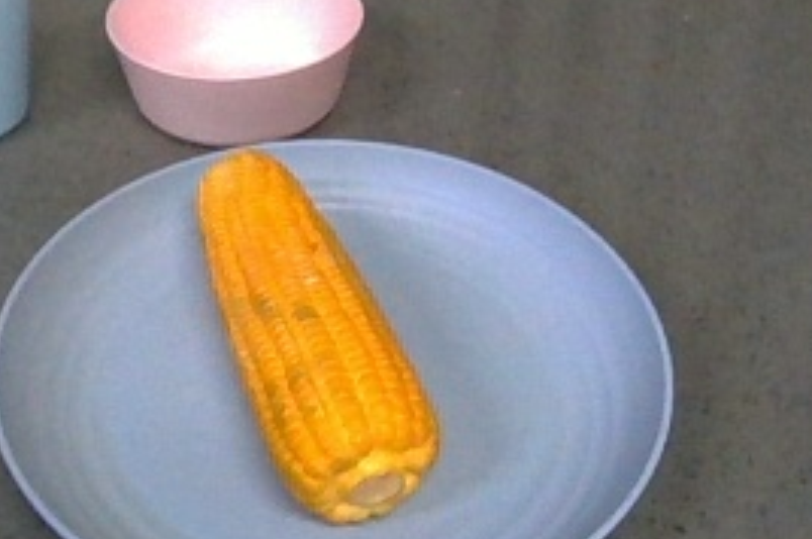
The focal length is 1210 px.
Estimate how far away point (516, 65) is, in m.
0.610
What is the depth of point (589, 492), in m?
0.363
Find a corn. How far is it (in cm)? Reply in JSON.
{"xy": [310, 337], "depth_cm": 37.4}
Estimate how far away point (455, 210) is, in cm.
47.5
